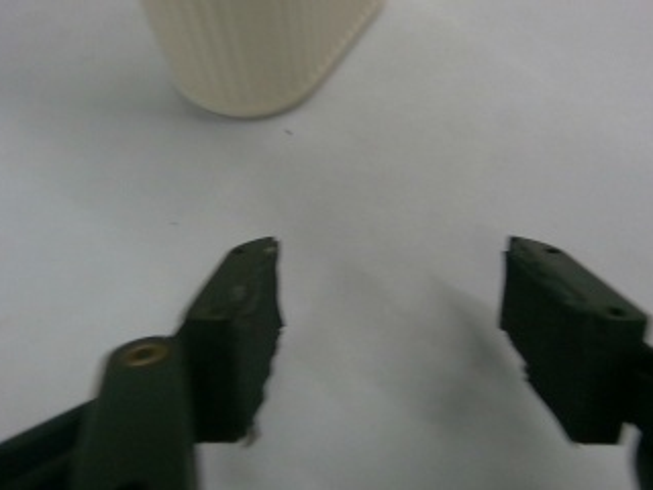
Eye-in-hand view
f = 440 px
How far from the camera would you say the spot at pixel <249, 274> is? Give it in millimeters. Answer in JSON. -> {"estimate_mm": 81}
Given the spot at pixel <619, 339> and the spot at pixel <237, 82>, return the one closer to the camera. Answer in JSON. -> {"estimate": "spot at pixel <619, 339>"}
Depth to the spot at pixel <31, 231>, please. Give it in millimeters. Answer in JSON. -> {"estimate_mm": 133}
